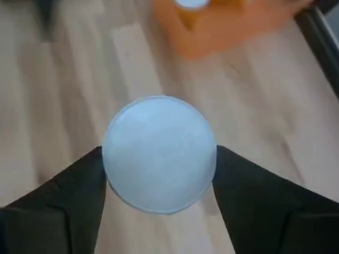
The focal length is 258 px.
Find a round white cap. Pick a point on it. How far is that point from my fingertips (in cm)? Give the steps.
Where the fingertips would meet: pixel (159, 155), depth ≈ 10.9 cm
Round white cap: pixel (159, 152), depth ≈ 9.8 cm
Forward = object depth - fingertip depth = 9.8 - 10.9 = -1.1 cm
Right of the fingertips ≈ -0.1 cm
Down from the fingertips ≈ -0.3 cm
Straight-line distance = √(forward² + right² + down²) = √((-1.1)² + (-0.1)² + (-0.3)²) = 1.1 cm
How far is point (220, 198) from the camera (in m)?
0.092
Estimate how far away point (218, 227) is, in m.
0.291
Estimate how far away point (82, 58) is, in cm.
35.1
